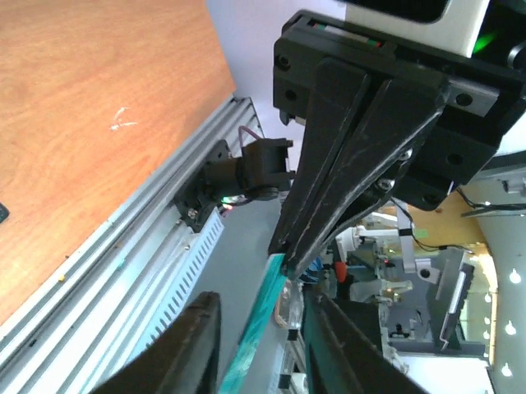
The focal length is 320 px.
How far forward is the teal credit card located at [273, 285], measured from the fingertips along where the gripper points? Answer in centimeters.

1.0 cm

